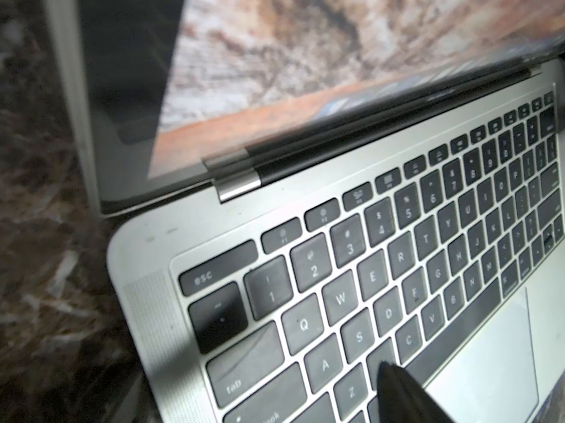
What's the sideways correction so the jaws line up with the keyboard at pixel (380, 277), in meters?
right: 0.050 meters

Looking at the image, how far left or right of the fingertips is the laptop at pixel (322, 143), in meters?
right: 0.022 meters

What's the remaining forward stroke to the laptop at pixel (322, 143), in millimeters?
58 millimeters

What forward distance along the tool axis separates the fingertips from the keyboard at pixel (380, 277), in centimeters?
4.8 centimeters

